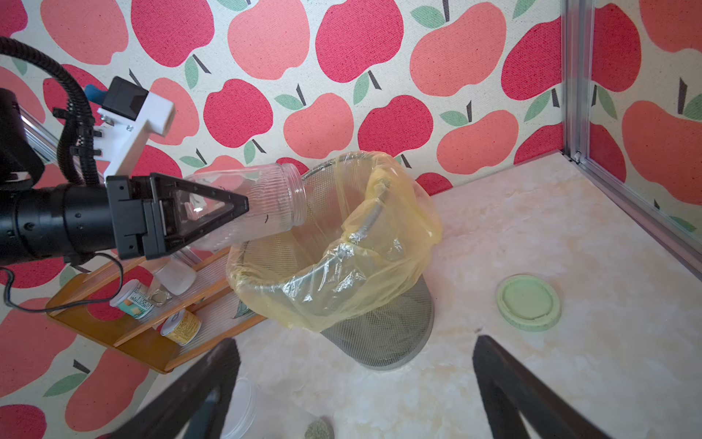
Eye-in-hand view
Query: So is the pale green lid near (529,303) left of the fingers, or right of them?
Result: Looks like right.
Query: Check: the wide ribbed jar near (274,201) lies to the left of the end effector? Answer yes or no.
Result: Yes
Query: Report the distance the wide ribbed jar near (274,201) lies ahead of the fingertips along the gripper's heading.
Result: 6.9 inches or so.
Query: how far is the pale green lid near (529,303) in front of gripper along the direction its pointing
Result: Approximately 8.4 inches.
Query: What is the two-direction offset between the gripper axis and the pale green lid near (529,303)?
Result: Move the gripper 10.4 inches right and 7.6 inches down.
